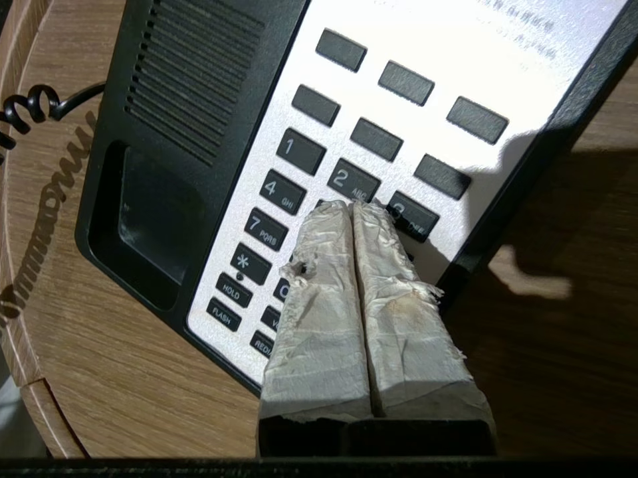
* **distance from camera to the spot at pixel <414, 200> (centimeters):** 12.4
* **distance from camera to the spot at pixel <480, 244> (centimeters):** 11.9
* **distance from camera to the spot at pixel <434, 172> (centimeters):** 12.0
